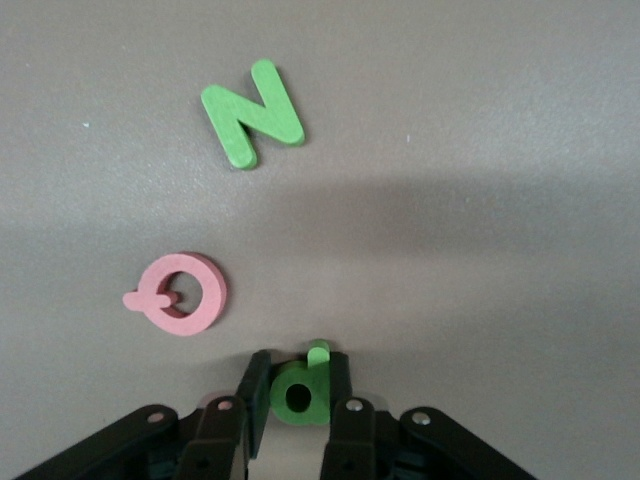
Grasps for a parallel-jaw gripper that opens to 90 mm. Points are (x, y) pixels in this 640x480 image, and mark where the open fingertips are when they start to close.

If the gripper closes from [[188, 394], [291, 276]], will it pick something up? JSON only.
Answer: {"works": false, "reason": "misses"}

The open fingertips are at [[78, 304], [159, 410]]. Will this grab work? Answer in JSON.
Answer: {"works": false, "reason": "misses"}

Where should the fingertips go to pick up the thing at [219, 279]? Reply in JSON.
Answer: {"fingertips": [[145, 234], [224, 347]]}

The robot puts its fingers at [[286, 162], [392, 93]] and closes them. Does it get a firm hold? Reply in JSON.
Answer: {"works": false, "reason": "slips"}

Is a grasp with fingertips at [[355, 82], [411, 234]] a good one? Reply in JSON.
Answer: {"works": false, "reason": "misses"}

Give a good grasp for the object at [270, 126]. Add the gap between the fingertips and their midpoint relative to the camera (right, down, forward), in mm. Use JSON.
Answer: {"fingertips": [[194, 149], [318, 88]], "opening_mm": 52, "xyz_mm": [-25, -47, 146]}

